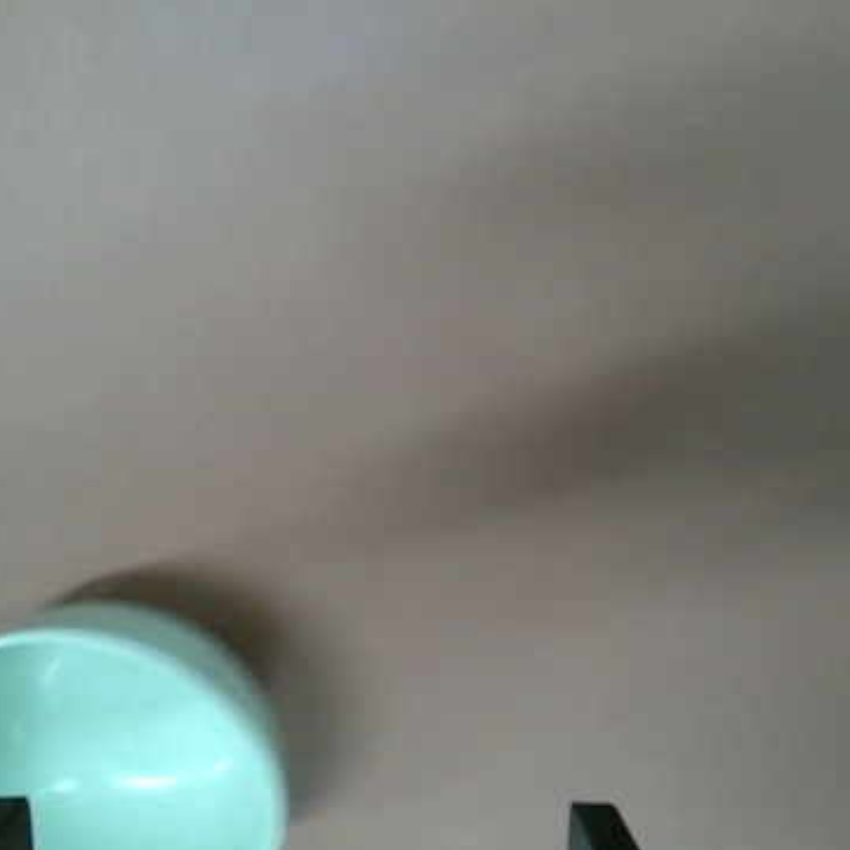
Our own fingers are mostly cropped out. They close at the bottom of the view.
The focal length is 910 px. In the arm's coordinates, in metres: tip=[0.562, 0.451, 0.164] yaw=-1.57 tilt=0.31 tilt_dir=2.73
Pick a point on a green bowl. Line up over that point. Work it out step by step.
Green bowl: pixel (107, 712)
Spot straight below the gripper: (392, 482)
Gap right in the image ~ -0.107 m
Gap up in the image ~ -0.091 m
Image right, in the arm's axes = (cos(yaw), sin(yaw)) = (cos(-1.57), sin(-1.57)) = (0.001, -1.000)
Image up, in the arm's axes = (-sin(yaw), cos(yaw)) = (1.000, 0.001)
Move = gap right * image right + gap up * image up = -0.107 * (0.001, -1.000) + (-0.091) * (1.000, 0.001) = (-0.091, 0.107) m
New position = tip + move = (0.562, 0.451) + (-0.091, 0.107) = (0.471, 0.558) m
Length of the move = sqrt((-0.091)**2 + 0.107**2) = 0.140 m
Lined up before moving (within 0.02 m)? 0.140 >= 0.02, so no
